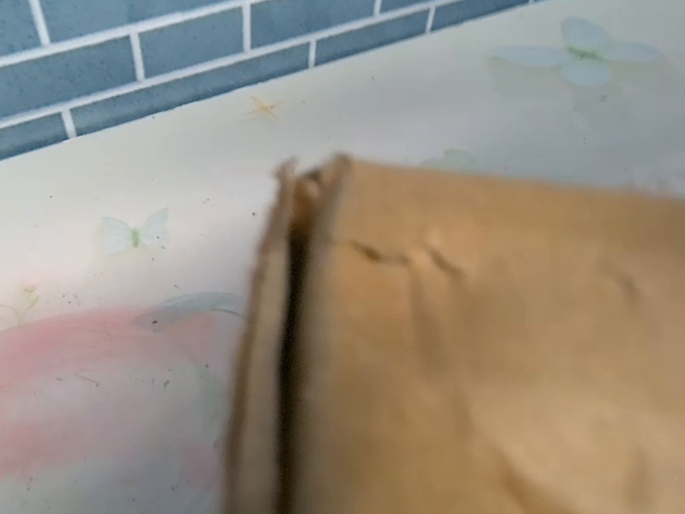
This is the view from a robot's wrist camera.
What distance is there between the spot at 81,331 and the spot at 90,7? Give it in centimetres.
22.5

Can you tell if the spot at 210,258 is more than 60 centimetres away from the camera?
No.

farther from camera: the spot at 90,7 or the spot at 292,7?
spot at 292,7

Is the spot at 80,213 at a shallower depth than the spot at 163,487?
No.

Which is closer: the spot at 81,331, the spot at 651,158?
spot at 81,331

